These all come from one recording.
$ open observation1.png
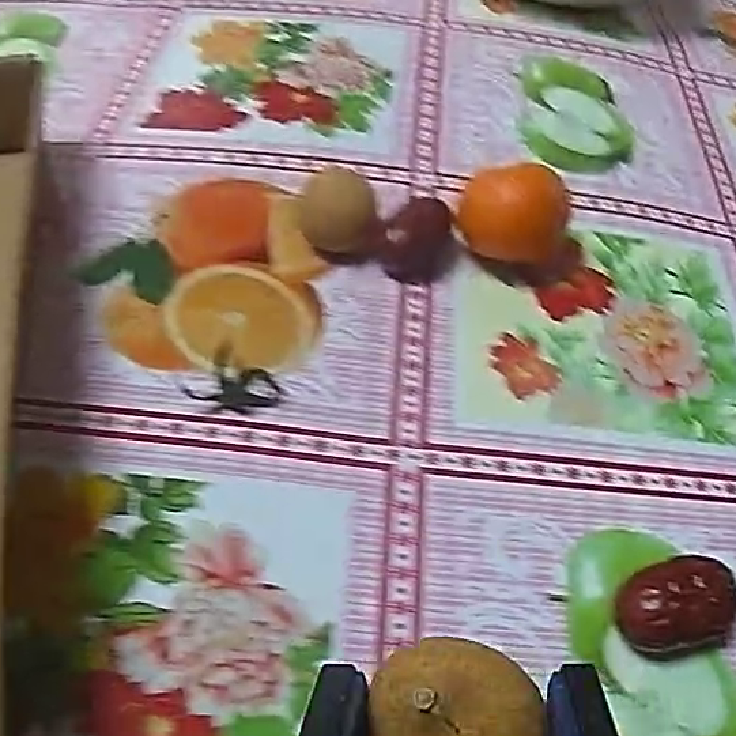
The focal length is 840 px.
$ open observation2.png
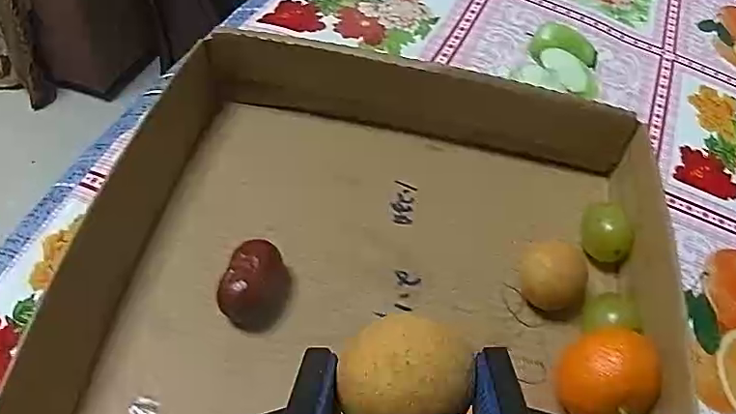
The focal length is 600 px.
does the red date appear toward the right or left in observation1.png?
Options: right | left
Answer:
right
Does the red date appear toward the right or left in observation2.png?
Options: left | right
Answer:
left
